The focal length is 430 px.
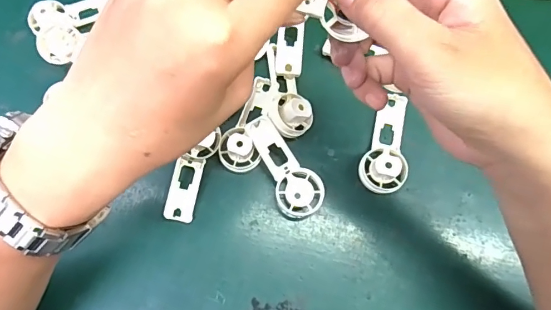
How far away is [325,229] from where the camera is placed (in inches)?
14.94

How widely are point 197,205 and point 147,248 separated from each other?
56 millimetres

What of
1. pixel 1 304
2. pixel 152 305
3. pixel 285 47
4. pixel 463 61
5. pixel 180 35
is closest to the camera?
pixel 180 35

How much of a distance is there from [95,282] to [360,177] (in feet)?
0.811

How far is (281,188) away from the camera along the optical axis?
0.368m

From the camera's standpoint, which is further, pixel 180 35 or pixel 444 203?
pixel 444 203

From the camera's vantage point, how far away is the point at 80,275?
1.193ft

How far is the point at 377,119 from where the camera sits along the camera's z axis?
40.6 centimetres

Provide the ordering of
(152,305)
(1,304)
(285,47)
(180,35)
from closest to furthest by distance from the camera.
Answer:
(180,35)
(1,304)
(152,305)
(285,47)

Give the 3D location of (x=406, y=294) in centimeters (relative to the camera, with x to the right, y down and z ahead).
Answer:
(10.7, 11.5, 37.0)

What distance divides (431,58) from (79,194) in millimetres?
176

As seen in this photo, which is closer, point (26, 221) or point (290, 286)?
point (26, 221)

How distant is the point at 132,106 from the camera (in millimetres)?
176

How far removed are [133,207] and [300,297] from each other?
0.538ft

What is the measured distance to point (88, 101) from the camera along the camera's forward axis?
0.184m

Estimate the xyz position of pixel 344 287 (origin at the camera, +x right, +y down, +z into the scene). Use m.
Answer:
(0.057, 0.110, 0.368)

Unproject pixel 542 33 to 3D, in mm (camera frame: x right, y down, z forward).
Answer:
(266, -122, 437)

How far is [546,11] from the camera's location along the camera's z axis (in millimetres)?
441

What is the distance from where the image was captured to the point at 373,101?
25.6 cm

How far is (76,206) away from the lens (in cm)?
20.3

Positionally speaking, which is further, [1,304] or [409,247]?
[409,247]

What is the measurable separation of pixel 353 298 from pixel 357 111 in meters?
0.165

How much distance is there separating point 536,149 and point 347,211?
195 millimetres
